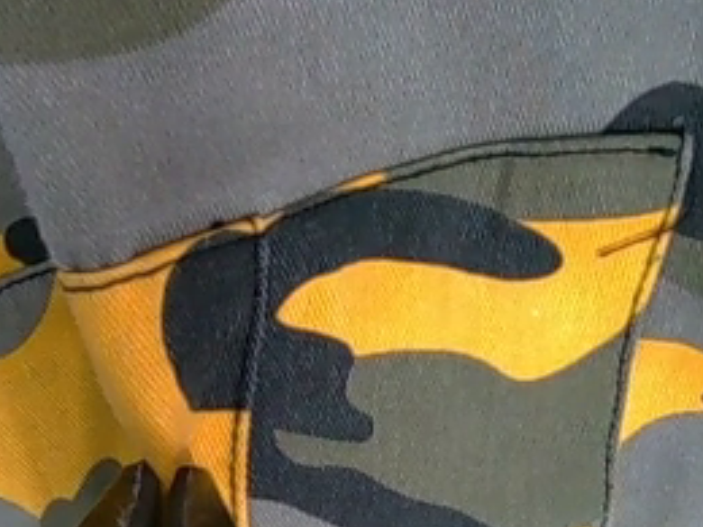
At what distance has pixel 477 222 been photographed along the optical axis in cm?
15.9

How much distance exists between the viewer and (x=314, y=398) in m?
0.168

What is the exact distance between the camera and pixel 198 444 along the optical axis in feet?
0.546

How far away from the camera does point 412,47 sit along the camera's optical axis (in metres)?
0.147

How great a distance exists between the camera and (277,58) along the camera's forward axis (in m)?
0.143

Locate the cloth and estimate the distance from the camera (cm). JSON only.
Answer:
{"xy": [479, 117], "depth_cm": 15.3}

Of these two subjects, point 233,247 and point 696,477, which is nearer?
point 233,247

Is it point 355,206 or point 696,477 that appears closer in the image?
point 355,206

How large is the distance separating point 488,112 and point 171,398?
0.063m

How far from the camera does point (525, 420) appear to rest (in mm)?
177

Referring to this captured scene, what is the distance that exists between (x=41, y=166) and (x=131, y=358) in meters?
0.032

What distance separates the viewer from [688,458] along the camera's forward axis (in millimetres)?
184

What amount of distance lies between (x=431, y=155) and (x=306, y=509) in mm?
65

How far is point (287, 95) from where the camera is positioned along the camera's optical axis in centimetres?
14.6

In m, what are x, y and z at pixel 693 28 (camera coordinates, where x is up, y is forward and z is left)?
(0.030, 0.150, -0.044)

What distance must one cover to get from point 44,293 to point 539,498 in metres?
0.091

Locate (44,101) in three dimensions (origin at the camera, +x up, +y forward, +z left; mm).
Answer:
(21, 139, 41)
